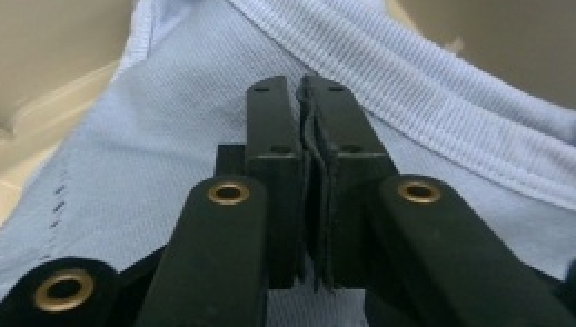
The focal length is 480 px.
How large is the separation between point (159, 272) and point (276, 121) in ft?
0.135

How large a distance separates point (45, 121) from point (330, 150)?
0.144 meters

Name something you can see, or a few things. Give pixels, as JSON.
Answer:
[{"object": "pale blue ribbed cloth", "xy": [410, 78]}]

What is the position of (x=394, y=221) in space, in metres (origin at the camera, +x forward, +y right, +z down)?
(0.071, 0.015, 0.008)

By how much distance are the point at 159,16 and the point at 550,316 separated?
139 millimetres

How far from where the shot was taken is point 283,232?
8.4cm

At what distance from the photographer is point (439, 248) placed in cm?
6.5

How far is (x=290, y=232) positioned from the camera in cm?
8.4

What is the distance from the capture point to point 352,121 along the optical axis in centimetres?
9.3

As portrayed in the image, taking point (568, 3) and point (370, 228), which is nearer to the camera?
point (370, 228)

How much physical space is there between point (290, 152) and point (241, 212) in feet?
0.056

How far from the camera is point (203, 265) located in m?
0.062

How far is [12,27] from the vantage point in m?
0.151

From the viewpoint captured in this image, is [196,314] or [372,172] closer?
[196,314]

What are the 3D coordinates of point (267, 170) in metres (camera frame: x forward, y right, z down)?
(0.082, -0.004, 0.001)

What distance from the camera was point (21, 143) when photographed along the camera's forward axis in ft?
0.602

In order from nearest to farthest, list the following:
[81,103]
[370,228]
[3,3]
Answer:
1. [370,228]
2. [3,3]
3. [81,103]

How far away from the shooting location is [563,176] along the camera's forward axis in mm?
100
